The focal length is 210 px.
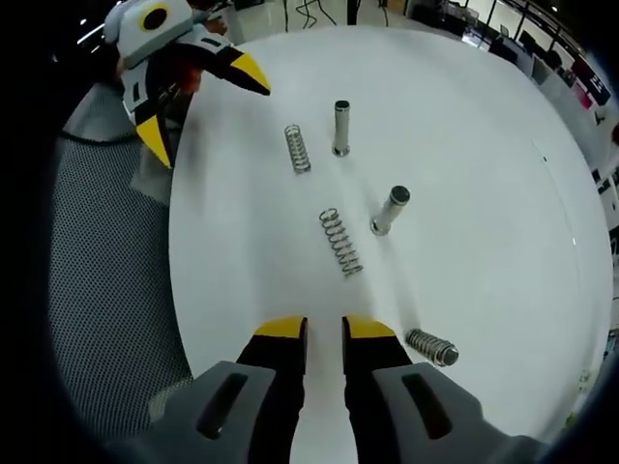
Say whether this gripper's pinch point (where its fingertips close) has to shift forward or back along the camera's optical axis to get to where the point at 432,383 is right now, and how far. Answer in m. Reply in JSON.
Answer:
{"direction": "back", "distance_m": 0.084}

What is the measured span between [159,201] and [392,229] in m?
0.265

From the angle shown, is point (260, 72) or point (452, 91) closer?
point (260, 72)

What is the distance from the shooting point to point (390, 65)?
245 mm

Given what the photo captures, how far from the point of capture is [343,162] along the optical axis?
18.4 centimetres

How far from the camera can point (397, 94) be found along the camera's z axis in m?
0.216

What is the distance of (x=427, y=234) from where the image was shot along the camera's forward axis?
0.157 m

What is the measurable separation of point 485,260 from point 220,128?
0.331 m

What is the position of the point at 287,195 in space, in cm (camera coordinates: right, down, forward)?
(-2.5, -3.0, 17.7)

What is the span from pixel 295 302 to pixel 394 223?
0.101 meters

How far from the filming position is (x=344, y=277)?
0.497ft

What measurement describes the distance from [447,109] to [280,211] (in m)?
0.263

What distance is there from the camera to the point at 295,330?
9.3cm

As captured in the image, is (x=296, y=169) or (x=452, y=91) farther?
(x=452, y=91)

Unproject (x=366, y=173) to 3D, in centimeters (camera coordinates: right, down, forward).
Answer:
(4.5, -5.1, 17.8)

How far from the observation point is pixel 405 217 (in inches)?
6.40

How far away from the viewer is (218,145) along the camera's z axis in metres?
0.206

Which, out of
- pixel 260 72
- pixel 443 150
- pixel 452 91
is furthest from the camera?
pixel 452 91

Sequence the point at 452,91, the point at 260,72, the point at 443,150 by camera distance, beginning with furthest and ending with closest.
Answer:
1. the point at 452,91
2. the point at 443,150
3. the point at 260,72

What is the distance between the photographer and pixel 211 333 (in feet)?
0.472

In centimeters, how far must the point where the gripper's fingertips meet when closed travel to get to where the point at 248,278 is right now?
7.1

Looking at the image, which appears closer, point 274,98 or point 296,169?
point 296,169

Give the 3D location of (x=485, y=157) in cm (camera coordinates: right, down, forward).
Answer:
(21.0, -9.1, 17.9)

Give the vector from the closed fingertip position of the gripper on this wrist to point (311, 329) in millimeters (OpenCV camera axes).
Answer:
(-8, 13, 16)

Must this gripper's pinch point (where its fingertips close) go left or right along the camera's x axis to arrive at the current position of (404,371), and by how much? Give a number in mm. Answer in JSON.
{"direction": "right", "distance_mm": 25}

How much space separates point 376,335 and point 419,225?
111 millimetres

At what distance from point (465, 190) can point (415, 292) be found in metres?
0.119
